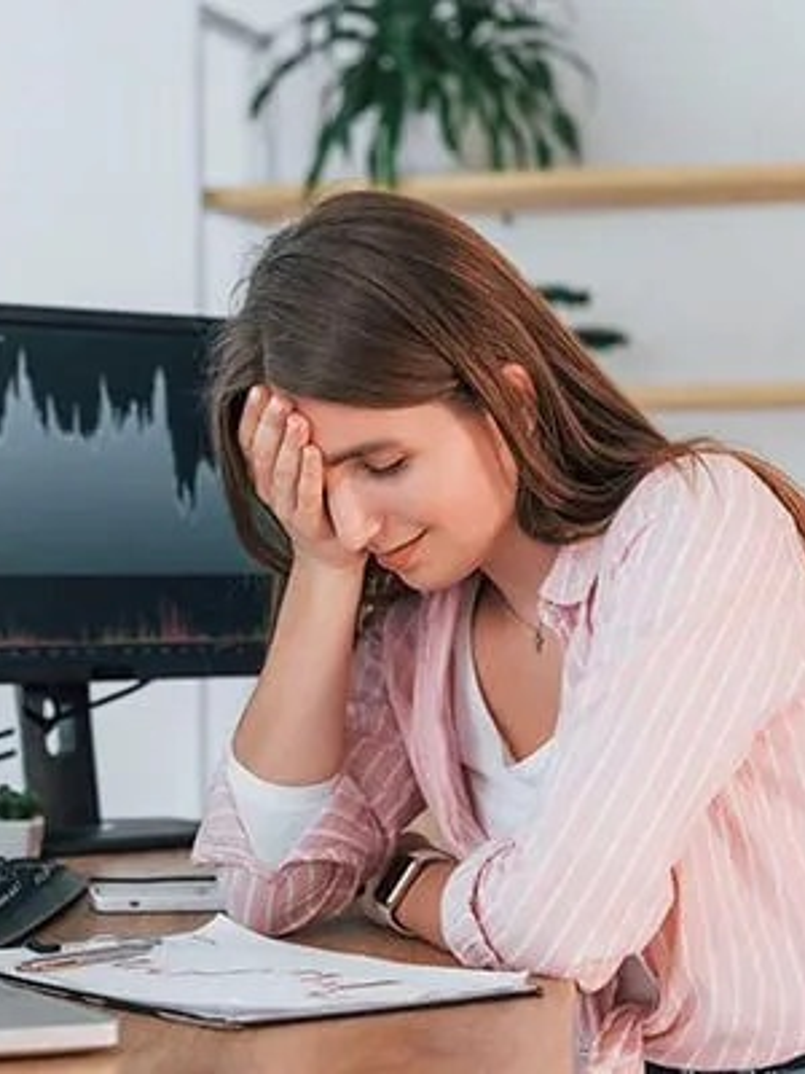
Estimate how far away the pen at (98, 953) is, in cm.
151.0
